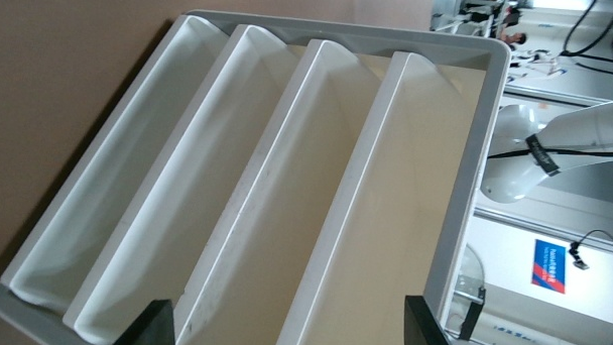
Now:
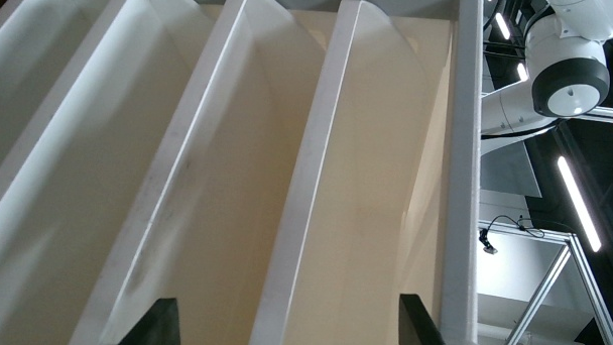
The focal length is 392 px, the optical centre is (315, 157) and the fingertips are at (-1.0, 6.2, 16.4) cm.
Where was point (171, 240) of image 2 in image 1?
[253, 225]
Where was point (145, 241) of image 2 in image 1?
[235, 225]
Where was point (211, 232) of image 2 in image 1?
[280, 222]
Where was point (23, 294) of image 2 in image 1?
[159, 248]
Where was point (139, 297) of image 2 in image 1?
[229, 261]
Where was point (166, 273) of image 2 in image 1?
[248, 247]
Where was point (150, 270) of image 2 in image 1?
[238, 244]
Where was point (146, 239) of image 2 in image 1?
[236, 223]
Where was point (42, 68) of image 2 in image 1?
[178, 88]
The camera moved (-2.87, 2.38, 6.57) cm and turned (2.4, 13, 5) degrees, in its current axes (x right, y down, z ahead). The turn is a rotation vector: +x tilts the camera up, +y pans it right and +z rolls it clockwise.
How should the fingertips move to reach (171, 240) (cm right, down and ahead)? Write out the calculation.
Match in image 1: (253, 225)
Lens distortion: small, but the shift is too small to rely on once the turn is undone
Estimated depth ≈ 17.8 cm
Right of the camera = (x − centre x) × depth / focal length = (171 − 315) × 17.8 / 392 = -6.5 cm
Down from the camera = (y − centre y) × depth / focal length = (240 − 157) × 17.8 / 392 = 3.8 cm
Offset = (right, down, depth) − fingertips = (-6.5, 3.8, 17.8) − (-1.0, 6.2, 16.4) = (-5.5, -2.4, 1.4) cm
Between the fingers? no
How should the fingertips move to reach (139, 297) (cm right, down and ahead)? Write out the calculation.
Match in image 1: (229, 261)
Lens distortion: small
Corrected for the turn = (229, 261) rotated by (-2.4, -13, -5) degrees = (139, 300)
Disparity in y = 300 − 297 = 3 px, too small to triangulate
Estimated depth ≈ 16.1 cm
Right of the camera = (x − centre x) × depth / focal length = (139 − 315) × 16.1 / 392 = -7.2 cm
Down from the camera = (y − centre y) × depth / focal length = (297 − 157) × 16.1 / 392 = 5.8 cm
Offset = (right, down, depth) − fingertips = (-7.2, 5.8, 16.1) − (-1.0, 6.2, 16.4) = (-6.2, -0.4, -0.3) cm
Between the fingers? no
